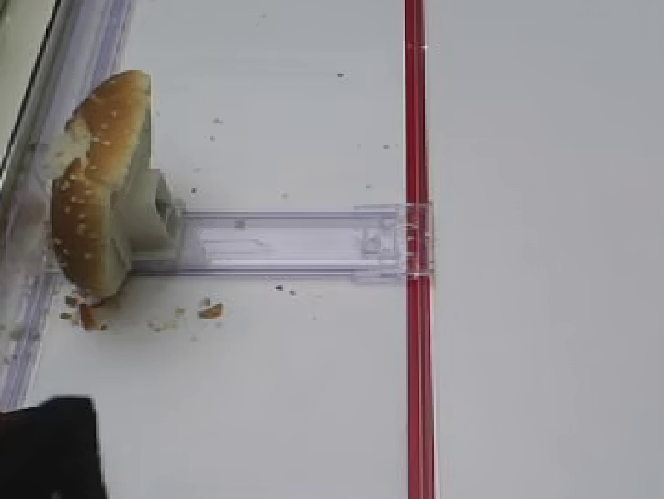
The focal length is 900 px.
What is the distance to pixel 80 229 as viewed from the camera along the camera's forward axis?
13.42 inches

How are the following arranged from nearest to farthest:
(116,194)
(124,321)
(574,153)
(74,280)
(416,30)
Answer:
1. (116,194)
2. (74,280)
3. (124,321)
4. (574,153)
5. (416,30)

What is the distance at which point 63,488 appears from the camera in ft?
0.361

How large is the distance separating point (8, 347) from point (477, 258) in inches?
8.01

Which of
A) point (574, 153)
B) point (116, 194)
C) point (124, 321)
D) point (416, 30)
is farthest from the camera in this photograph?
point (416, 30)

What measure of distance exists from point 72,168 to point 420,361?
0.156 metres

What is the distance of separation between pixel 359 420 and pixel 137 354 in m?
0.098

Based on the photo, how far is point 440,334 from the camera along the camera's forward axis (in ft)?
1.250

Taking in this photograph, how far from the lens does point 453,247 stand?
406 millimetres

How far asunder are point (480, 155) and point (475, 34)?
0.288 feet

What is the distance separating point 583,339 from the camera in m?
0.375

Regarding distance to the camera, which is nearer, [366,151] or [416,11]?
[366,151]

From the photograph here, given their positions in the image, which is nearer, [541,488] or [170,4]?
[541,488]

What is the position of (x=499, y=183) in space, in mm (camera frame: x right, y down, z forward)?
(80, -32, 425)

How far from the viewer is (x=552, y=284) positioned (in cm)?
39.1

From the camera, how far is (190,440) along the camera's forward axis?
1.183ft

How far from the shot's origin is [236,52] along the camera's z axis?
486 millimetres

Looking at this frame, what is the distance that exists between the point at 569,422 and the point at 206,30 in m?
0.287

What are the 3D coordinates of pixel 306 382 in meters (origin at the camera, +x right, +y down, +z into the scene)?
(-0.010, 0.054, 0.372)

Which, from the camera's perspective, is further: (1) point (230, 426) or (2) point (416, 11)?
(2) point (416, 11)

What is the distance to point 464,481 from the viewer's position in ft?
1.129

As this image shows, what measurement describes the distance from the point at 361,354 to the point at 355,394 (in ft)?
0.060

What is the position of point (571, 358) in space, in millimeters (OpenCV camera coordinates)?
(100, 45, 370)
